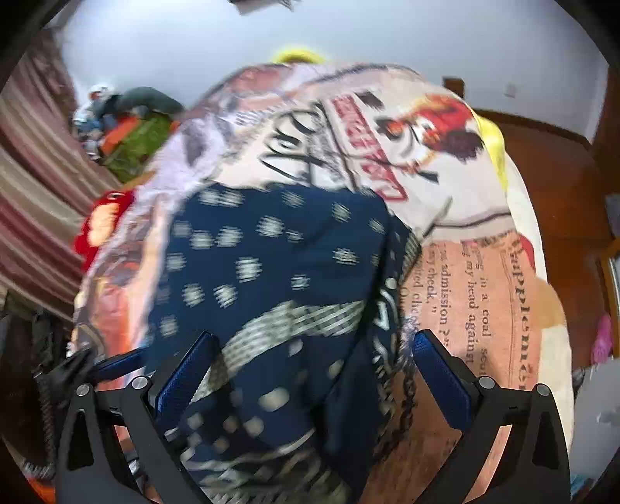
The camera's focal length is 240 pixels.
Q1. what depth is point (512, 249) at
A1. I'd say 163 millimeters.

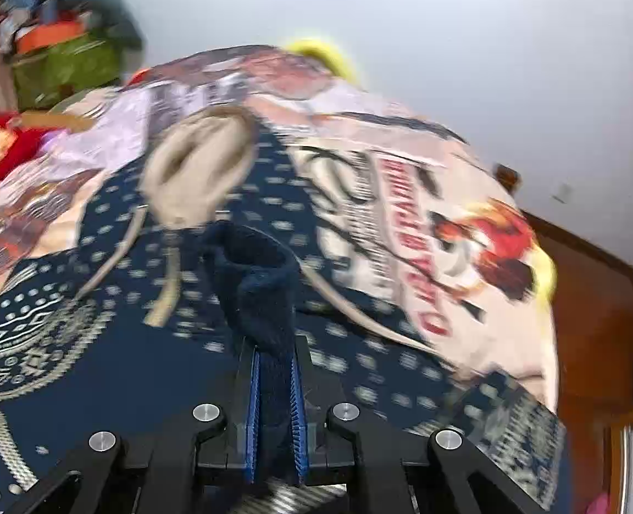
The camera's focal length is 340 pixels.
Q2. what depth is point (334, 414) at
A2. I'd say 74 millimeters.

